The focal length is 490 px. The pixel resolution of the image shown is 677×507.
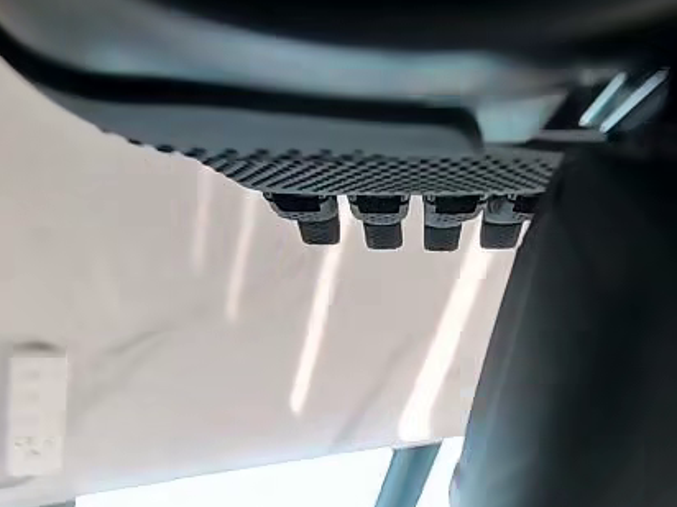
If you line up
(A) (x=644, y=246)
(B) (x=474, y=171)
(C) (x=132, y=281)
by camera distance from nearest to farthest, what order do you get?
(A) (x=644, y=246), (B) (x=474, y=171), (C) (x=132, y=281)

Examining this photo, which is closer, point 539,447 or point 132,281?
point 539,447

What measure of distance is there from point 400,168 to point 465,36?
0.032 metres

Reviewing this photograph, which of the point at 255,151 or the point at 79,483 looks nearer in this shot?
the point at 255,151

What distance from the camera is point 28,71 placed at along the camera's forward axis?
0.060 m

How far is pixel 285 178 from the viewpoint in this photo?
0.302 ft

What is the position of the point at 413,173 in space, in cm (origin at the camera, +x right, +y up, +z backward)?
(1.2, 1.3, -8.0)

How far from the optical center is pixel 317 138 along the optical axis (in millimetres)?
65

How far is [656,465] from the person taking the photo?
41 mm

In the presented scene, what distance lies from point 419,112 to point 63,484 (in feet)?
3.426

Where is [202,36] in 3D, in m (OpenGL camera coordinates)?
(-0.012, 0.019, -0.050)

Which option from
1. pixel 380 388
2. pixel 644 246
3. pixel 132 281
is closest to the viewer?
pixel 644 246

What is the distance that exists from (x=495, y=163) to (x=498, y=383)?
3.0cm

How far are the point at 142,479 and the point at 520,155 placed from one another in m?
1.084

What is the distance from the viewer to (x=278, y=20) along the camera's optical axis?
0.158 ft

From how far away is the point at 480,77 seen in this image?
50mm

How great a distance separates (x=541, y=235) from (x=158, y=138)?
0.051 meters

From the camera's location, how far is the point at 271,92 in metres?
0.055

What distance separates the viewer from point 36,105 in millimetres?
679

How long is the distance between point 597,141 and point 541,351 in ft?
0.075

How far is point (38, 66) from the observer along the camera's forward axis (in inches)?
2.31

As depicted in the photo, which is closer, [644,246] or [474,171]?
[644,246]

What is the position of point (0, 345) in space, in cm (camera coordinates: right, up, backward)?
(-47.4, -13.4, -75.1)
